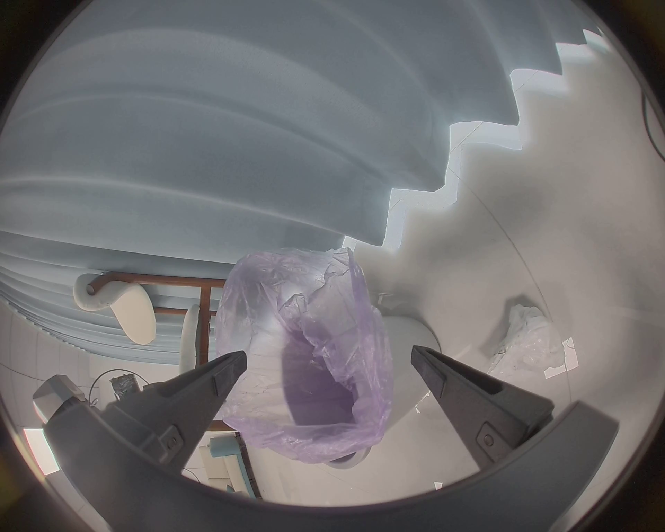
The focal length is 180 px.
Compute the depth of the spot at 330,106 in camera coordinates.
179 mm

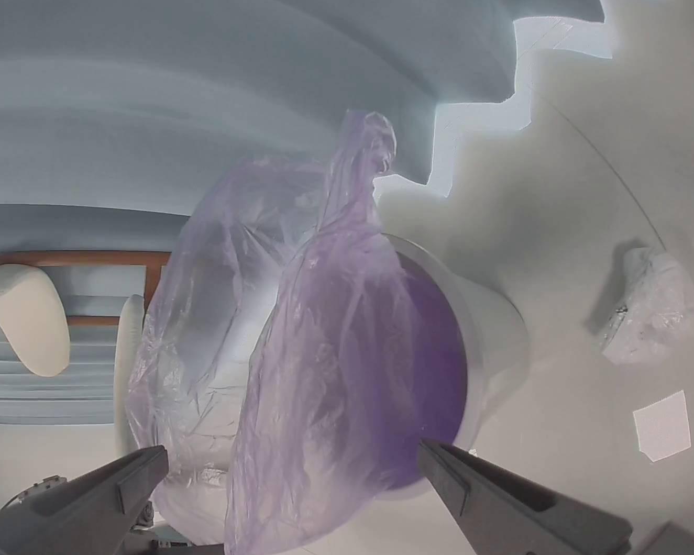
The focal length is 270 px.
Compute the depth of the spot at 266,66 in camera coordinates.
237 mm

